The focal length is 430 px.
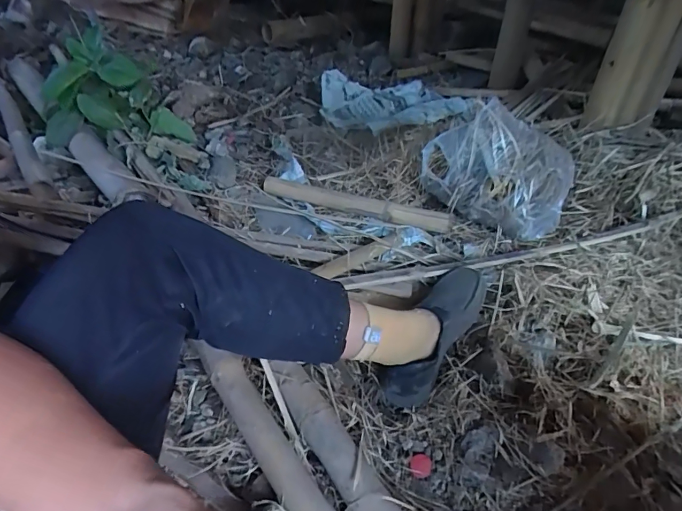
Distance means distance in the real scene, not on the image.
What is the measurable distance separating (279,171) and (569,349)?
2.520 feet

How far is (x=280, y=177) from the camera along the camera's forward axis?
1.090m

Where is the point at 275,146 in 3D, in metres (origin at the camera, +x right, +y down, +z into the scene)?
(-0.181, -0.304, 1.182)

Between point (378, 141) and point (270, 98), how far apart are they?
45.1 cm

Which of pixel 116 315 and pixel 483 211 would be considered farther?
pixel 483 211

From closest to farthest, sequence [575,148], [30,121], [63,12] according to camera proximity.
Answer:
1. [575,148]
2. [30,121]
3. [63,12]

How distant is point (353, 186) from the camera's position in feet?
3.406

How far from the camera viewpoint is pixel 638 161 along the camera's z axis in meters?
0.948

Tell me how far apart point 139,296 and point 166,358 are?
6.6 centimetres

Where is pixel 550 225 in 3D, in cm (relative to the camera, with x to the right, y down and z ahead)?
(42.5, -6.0, 86.4)

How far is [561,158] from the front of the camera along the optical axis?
884mm

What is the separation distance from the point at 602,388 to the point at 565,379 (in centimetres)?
5.1

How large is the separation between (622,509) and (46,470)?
2.103ft

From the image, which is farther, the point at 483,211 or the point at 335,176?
the point at 335,176

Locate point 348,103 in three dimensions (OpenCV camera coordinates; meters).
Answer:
(0.024, -0.487, 1.366)

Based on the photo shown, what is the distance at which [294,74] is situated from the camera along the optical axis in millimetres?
1662

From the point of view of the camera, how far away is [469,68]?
165.6 centimetres

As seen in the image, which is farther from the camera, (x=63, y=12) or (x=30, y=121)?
(x=63, y=12)

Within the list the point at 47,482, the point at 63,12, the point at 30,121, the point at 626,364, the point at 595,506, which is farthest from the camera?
the point at 63,12

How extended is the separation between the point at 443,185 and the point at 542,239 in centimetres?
22.8

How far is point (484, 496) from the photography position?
22.47 inches

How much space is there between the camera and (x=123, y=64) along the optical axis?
99.9cm

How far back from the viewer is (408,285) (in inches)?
29.67
